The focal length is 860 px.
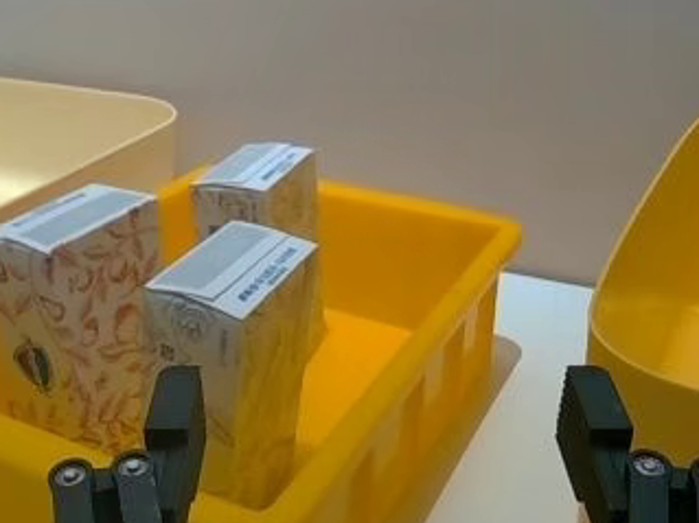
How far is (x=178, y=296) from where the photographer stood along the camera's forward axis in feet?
0.860

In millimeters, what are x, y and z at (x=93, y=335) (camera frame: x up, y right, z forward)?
(-27, -95, 319)

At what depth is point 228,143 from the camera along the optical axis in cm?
57.2

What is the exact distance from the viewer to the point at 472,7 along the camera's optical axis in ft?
1.562

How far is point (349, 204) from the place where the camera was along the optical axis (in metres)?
0.438

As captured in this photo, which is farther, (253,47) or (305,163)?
(253,47)

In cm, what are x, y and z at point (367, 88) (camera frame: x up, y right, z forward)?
(10.5, 1.0, 51.9)

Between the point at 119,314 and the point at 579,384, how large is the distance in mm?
211

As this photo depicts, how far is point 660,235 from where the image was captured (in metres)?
0.379

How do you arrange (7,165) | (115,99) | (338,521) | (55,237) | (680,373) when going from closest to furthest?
(338,521)
(55,237)
(680,373)
(115,99)
(7,165)

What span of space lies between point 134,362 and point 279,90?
0.814 ft

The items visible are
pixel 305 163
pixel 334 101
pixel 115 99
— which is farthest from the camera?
pixel 115 99

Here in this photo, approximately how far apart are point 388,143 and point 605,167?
0.423 ft

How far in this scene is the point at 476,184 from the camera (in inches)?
20.39

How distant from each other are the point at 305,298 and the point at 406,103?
0.239 meters

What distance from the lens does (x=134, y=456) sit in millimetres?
151

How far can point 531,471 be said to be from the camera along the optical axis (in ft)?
1.174

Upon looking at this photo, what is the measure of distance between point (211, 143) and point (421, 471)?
304mm

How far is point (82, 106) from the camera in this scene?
582 millimetres

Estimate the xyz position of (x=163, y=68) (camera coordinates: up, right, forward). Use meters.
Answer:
(0.129, -0.124, 0.567)

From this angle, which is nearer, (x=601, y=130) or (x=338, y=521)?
(x=338, y=521)

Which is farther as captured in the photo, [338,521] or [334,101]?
[334,101]

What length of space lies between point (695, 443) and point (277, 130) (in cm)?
39.2
